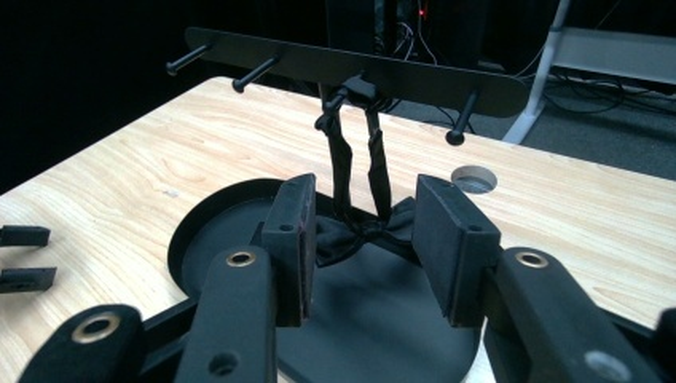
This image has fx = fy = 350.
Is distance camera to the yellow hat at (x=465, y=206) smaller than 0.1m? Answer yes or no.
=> Yellow hat not found.
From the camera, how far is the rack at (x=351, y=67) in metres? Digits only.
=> 0.210
